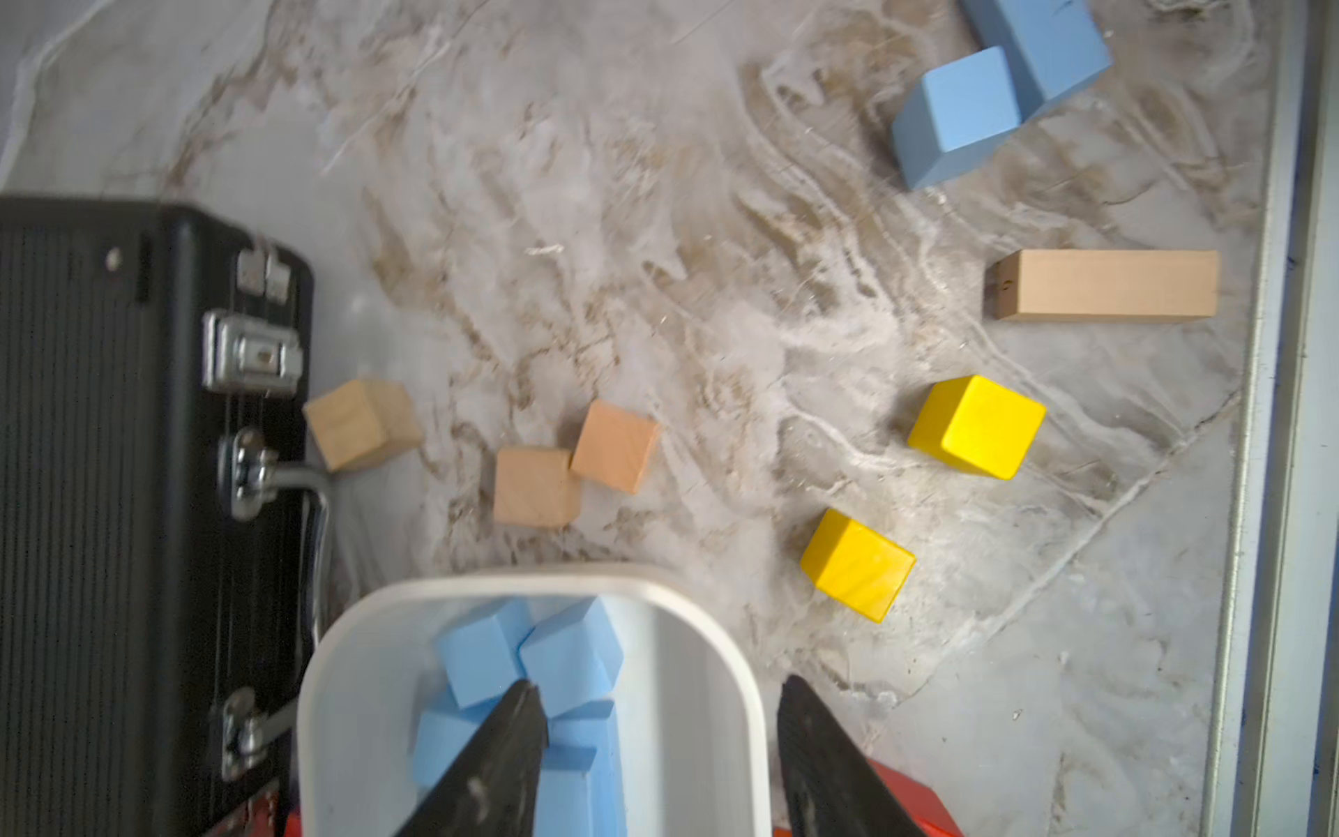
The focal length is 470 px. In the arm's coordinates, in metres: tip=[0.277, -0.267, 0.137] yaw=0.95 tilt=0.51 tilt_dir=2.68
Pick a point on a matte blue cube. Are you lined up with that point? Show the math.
Matte blue cube: pixel (476, 646)
Spot straight below the gripper: (678, 602)
Gap right in the image ≈ -0.086 m
Gap up in the image ≈ -0.028 m
Image right, in the arm's axes = (cos(yaw), sin(yaw)) = (cos(0.95), sin(0.95)) = (0.582, 0.813)
Image up, in the arm's axes = (-sin(yaw), cos(yaw)) = (-0.813, 0.582)
Move = gap right × image right + gap up × image up = -0.086 × (0.582, 0.813) + (-0.028) × (-0.813, 0.582) = (-0.027, -0.086) m
Target = tip + move = (0.277, -0.267) + (-0.027, -0.086) = (0.250, -0.353) m
Length of the move = √((-0.027)² + (-0.086)²) = 0.090 m
Lined up (within 0.02 m)? 0.090 ≥ 0.02, so no
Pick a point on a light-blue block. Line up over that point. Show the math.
Light-blue block: pixel (955, 120)
Spot straight below the gripper: (678, 602)
Gap right in the image ≈ 0.105 m
Gap up in the image ≈ 0.162 m
Image right, in the arm's axes = (cos(yaw), sin(yaw)) = (cos(0.95), sin(0.95)) = (0.582, 0.813)
Image up, in the arm's axes = (-sin(yaw), cos(yaw)) = (-0.813, 0.582)
Move = gap right × image right + gap up × image up = 0.105 × (0.582, 0.813) + 0.162 × (-0.813, 0.582) = (-0.071, 0.180) m
Target = tip + move = (0.277, -0.267) + (-0.071, 0.180) = (0.206, -0.087) m
Length of the move = √((-0.071)² + 0.180²) = 0.193 m
Lined up to begin with (within 0.02 m)? 0.193 ≥ 0.02, so no
